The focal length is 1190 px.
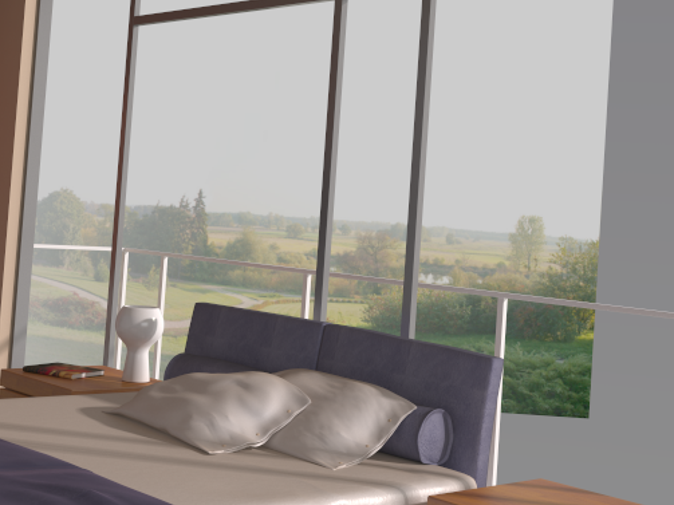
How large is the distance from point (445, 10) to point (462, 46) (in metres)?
0.83

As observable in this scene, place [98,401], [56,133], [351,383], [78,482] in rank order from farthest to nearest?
[56,133]
[98,401]
[351,383]
[78,482]

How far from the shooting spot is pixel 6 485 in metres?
3.18

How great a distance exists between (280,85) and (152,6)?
3.09 metres

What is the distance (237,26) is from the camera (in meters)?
24.0

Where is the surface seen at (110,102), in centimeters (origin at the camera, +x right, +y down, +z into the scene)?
(-461, -305, 2387)

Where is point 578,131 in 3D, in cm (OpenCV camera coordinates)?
(497, -250, 2466)

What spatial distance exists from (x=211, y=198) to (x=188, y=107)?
6.30 ft

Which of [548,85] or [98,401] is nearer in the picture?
[98,401]

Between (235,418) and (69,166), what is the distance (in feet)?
67.3

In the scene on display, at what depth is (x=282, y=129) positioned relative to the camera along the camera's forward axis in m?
24.2

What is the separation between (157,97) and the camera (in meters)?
23.9

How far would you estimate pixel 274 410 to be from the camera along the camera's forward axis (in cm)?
417

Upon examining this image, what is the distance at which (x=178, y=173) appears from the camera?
78.8 ft

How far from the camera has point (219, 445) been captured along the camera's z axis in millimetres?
4020

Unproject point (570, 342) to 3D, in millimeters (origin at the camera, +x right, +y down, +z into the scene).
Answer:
(4759, 1816, 24794)

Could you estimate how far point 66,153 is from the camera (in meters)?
23.8

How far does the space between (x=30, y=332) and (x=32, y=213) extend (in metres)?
17.3

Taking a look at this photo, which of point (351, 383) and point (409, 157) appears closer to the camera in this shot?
point (351, 383)

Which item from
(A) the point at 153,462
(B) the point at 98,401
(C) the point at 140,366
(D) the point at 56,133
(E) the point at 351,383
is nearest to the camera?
(A) the point at 153,462

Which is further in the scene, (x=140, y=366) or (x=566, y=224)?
(x=566, y=224)

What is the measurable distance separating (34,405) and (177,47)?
65.7ft

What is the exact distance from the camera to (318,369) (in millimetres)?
4669
